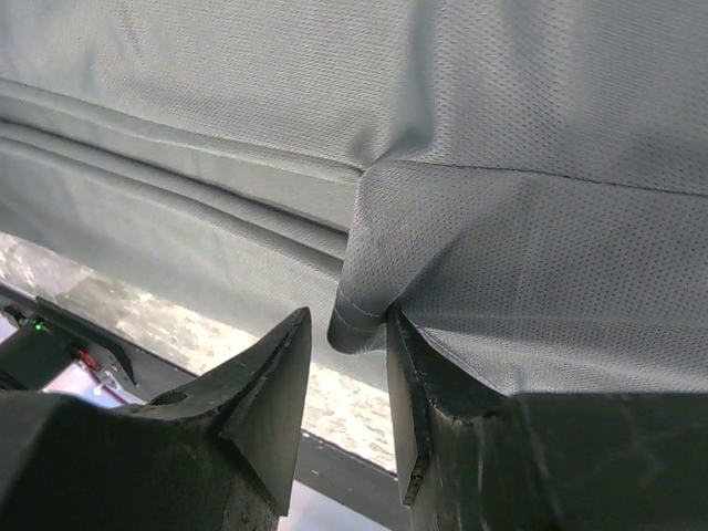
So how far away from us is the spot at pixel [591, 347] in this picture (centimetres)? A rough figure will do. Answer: Roughly 14 centimetres.
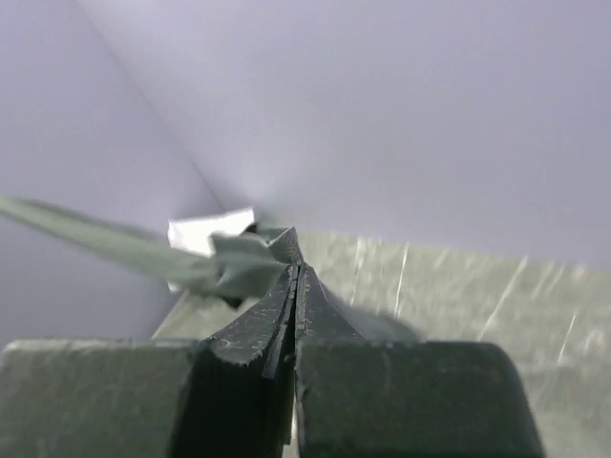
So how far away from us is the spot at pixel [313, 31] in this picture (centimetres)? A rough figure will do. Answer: Roughly 60 centimetres.
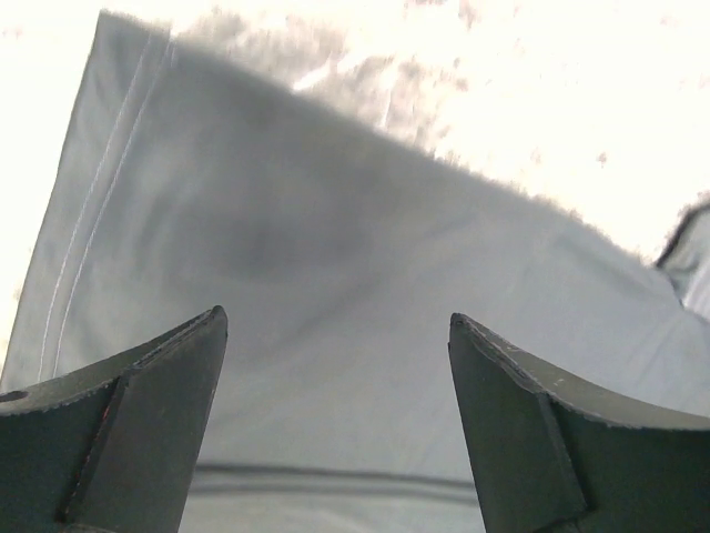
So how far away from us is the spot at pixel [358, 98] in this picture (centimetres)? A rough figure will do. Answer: Roughly 20 centimetres.
